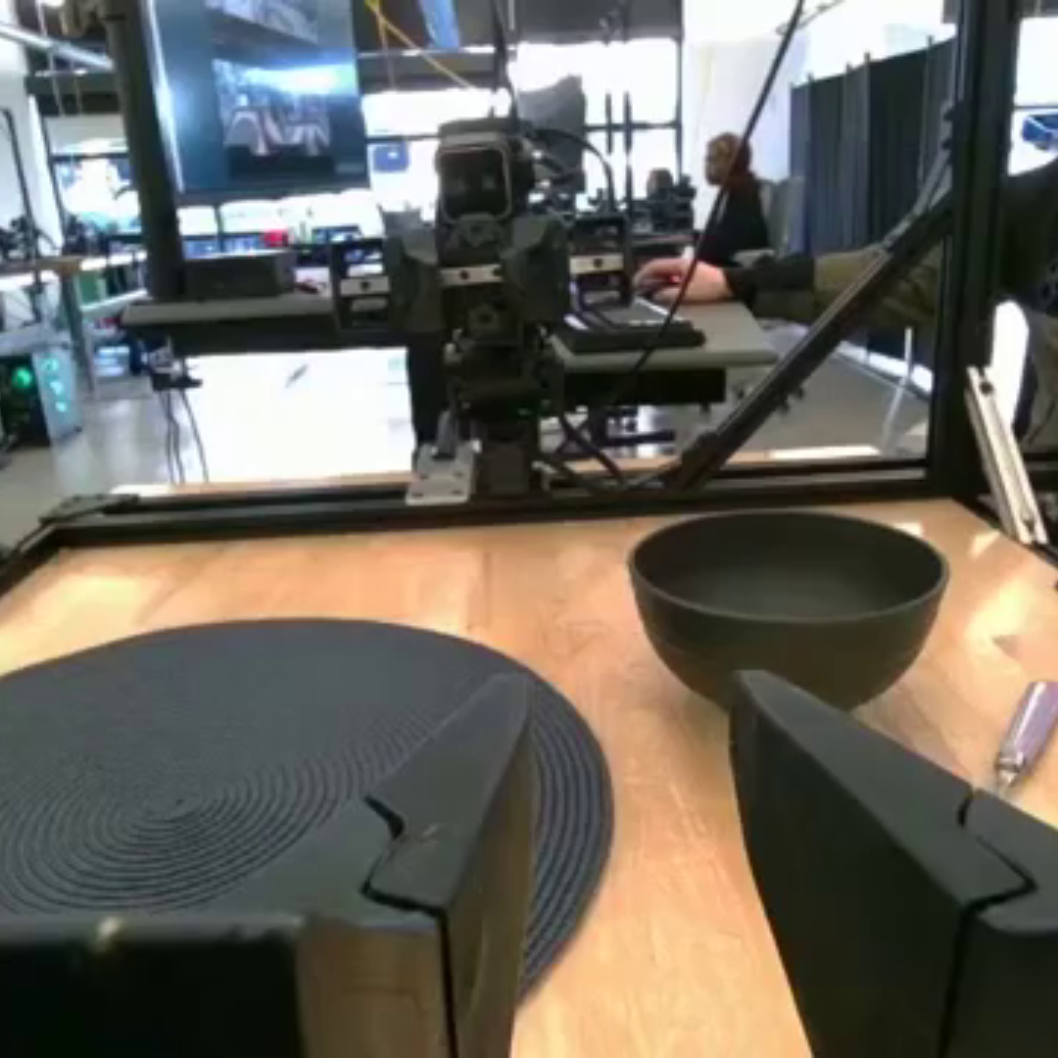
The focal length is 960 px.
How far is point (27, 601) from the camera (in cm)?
63.7
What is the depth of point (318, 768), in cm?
42.5
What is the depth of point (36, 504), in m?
3.821
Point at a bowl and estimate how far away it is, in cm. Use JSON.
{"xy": [794, 592], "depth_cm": 50.7}
